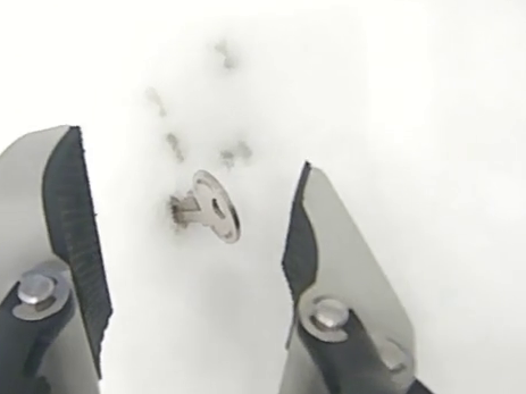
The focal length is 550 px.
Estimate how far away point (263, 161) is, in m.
0.149
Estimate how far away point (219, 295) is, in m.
0.154
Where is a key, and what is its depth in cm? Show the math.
Location: (206, 204)
Endpoints: (187, 193), (237, 240)
Size in the image = √((237 - 187)² + (240 - 193)²) = 69 px
Physical size ≈ 1.9 cm
Depth = focal length × physical size / size in the image = 550 × 1.9 / 69 = 15.1 cm
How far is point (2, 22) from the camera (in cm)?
16.8
